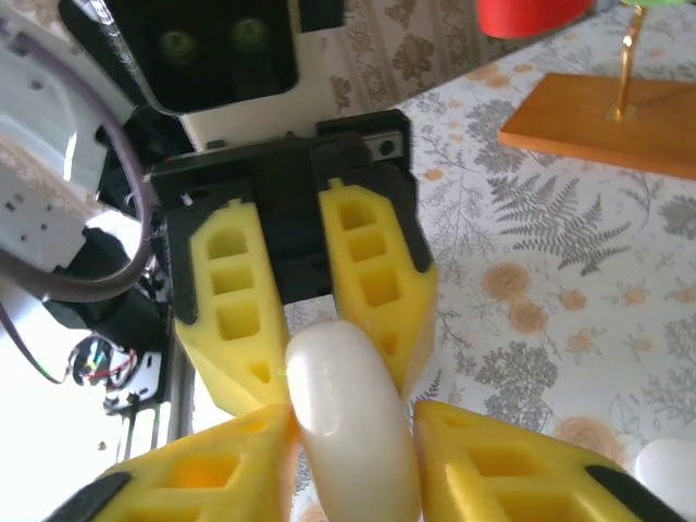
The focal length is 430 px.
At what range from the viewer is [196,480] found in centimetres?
7.2

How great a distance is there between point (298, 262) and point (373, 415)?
0.09 m

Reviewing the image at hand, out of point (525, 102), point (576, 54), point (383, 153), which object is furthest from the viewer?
point (576, 54)

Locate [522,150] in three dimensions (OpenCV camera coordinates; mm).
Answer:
(193, -124, 477)

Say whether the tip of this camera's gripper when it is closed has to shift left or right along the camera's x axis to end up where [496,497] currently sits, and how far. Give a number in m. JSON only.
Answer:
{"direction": "right", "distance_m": 0.019}

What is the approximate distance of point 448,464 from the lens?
0.07 metres

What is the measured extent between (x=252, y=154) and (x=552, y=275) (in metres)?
0.32

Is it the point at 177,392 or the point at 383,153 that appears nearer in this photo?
the point at 383,153

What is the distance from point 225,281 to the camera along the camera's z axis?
0.370 ft

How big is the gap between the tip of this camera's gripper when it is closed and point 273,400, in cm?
1.9

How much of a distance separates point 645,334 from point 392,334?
11.76 inches

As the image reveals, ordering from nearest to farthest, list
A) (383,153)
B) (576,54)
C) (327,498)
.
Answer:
(327,498) → (383,153) → (576,54)

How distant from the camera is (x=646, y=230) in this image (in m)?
0.36

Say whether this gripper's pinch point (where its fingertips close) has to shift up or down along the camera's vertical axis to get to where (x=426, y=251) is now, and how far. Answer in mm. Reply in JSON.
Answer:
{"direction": "up", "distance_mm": 38}

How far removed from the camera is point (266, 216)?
147 mm

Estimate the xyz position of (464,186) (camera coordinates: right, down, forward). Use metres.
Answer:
(0.127, -0.083, 0.473)

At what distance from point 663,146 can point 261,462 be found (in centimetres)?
46.8

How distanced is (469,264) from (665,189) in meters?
0.19

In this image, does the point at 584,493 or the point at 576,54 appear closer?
the point at 584,493

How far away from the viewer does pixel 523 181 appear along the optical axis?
1.468ft

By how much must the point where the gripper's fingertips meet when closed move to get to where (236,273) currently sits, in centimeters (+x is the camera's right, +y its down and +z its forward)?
(-3.2, -3.2, 1.9)

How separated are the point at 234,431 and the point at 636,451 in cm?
29.8

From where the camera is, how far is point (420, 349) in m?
0.11

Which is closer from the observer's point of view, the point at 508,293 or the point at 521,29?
the point at 521,29

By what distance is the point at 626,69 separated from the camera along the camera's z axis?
0.40 meters

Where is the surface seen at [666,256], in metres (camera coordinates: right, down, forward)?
(0.258, -0.004, 0.343)

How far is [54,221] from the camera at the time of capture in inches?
14.88
